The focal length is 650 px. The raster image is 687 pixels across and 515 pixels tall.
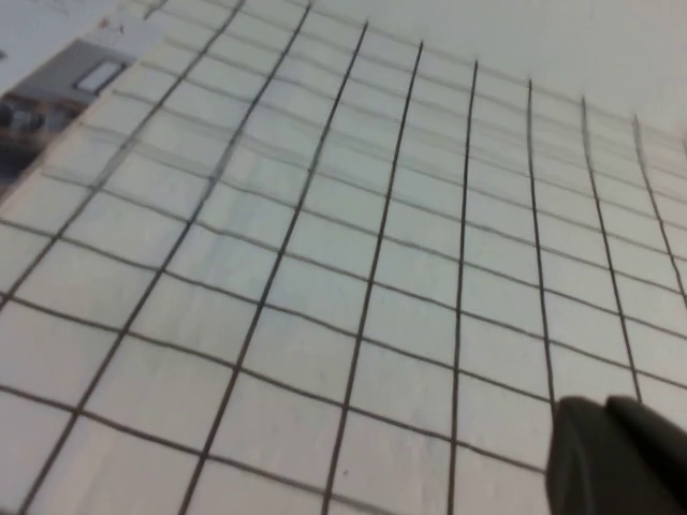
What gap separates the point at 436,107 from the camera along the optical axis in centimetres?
50.1

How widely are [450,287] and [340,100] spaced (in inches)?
7.02

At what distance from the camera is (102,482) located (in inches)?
9.05

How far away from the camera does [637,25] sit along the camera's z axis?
0.53 metres

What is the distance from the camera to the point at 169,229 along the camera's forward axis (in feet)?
1.07

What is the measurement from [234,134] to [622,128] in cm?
35.5

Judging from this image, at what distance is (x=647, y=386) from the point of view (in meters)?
0.35

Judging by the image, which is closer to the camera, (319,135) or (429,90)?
(319,135)

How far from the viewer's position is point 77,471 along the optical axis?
0.23 meters

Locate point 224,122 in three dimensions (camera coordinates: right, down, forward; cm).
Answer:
(-7.2, -9.2, 40.3)

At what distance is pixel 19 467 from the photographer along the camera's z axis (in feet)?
0.74

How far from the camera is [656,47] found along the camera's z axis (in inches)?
21.29

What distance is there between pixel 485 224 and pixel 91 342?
250mm

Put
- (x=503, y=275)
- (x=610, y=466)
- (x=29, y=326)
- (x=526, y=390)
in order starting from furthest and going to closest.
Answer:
(x=503, y=275)
(x=526, y=390)
(x=29, y=326)
(x=610, y=466)

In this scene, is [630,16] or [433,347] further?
[630,16]

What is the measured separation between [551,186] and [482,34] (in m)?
0.16

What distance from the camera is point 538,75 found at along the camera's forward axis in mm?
569

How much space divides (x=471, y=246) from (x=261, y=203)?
5.09 inches

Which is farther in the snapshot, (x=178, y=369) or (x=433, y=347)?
(x=433, y=347)

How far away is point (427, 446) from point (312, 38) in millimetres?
355

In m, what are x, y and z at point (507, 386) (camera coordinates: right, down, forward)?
(0.082, 0.057, 0.322)

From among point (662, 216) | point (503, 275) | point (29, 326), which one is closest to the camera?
point (29, 326)

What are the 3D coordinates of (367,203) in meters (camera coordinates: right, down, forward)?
(0.016, -0.041, 0.392)
